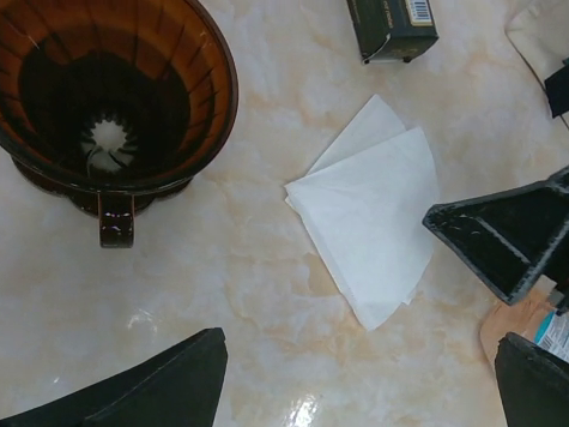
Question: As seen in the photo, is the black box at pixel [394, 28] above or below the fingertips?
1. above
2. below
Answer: 1

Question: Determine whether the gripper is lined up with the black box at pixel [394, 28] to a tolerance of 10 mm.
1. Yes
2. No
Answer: 2

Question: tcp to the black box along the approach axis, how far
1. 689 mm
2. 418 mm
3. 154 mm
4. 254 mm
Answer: 4

